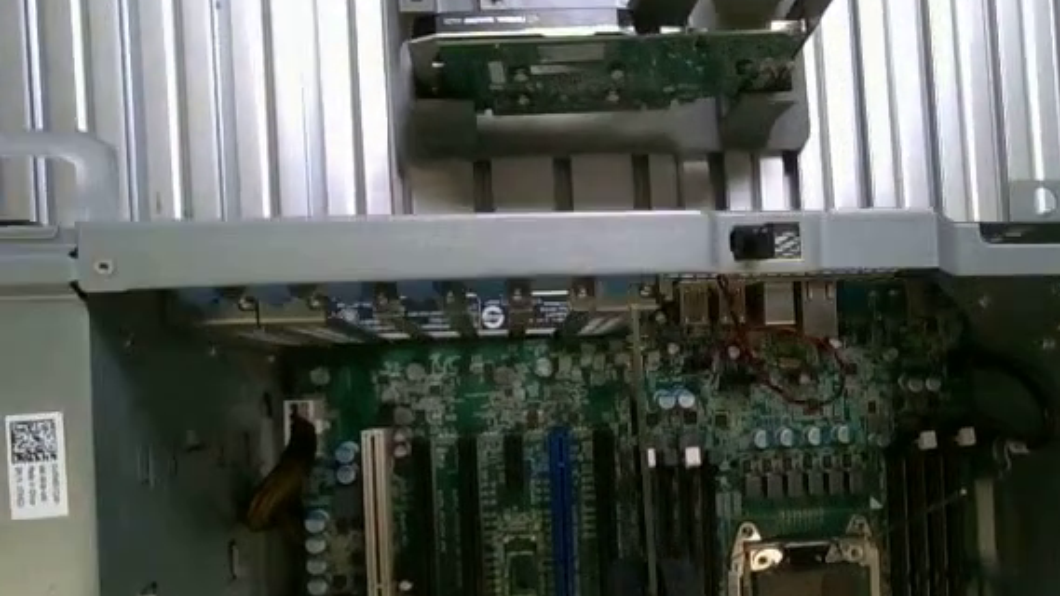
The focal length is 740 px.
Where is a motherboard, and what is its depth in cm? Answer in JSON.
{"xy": [714, 434], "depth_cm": 35.3}
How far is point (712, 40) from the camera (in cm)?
29.0
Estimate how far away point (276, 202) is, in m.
0.348
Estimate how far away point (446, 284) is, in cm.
21.8
